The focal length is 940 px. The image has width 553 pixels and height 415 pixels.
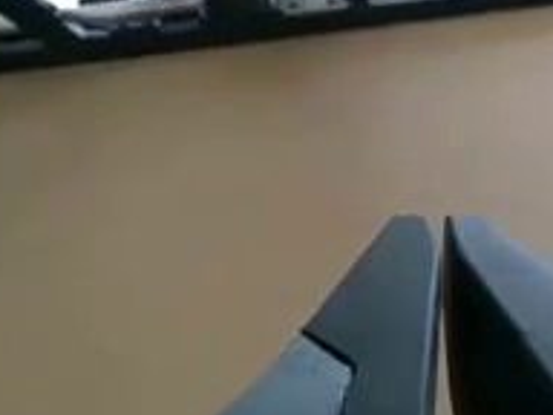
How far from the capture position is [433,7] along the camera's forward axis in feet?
2.452

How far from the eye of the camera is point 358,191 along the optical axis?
0.504m

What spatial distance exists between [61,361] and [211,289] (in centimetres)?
7.3

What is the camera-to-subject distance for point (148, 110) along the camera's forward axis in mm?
639

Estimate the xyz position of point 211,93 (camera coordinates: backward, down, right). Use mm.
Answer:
(-653, -80, -44)

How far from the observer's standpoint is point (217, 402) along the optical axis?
14.54 inches

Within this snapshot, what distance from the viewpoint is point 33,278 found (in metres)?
0.468

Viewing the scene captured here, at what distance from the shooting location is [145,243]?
0.482m

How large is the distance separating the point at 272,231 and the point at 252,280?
0.044m

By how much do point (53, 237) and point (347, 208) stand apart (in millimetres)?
152

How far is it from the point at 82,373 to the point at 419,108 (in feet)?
0.951

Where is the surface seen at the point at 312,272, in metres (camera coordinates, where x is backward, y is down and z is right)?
(-0.442, 0.029, 0.018)

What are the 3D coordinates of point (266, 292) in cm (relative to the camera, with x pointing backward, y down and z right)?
(-43.2, 3.8, -0.3)

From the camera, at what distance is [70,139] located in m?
0.608

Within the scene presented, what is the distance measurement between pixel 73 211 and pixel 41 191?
37 millimetres

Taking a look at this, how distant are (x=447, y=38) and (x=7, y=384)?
1.438 feet

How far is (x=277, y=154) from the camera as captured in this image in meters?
0.556

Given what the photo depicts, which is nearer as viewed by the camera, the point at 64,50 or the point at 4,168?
the point at 4,168

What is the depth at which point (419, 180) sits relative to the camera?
0.506 metres
